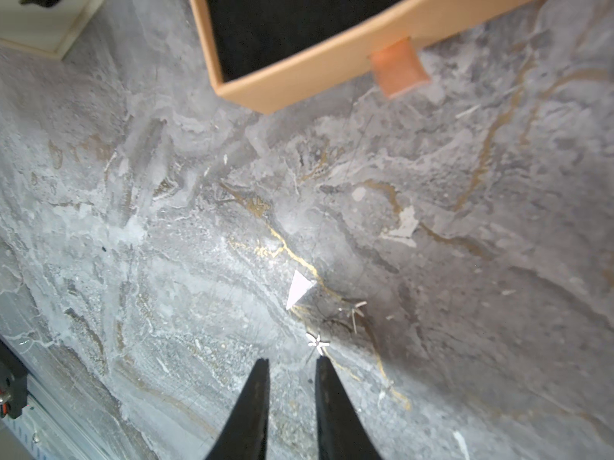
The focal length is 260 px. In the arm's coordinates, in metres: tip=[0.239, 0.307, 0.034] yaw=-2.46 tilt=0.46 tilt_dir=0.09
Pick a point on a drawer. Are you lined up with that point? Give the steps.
Drawer: at (421, 21)
Spot straight below the gripper: (315, 338)
Error right in the image ≈ 0.031 m
Error up in the image ≈ 0.101 m
Image right, in the arm's axes = (cos(yaw), sin(yaw)) = (cos(-2.46), sin(-2.46)) = (-0.777, -0.630)
Image up, in the arm's axes = (-sin(yaw), cos(yaw)) = (0.630, -0.777)
Move = error right × image right + error up × image up = 0.031 × (-0.777, -0.630) + 0.101 × (0.630, -0.777) = (0.040, -0.098) m
Target = tip + move = (0.239, 0.307) + (0.040, -0.098) = (0.279, 0.209) m
Length of the move = √(0.040² + (-0.098)²) = 0.106 m
Lined up (within 0.02 m)? 0.106 ≥ 0.02, so no
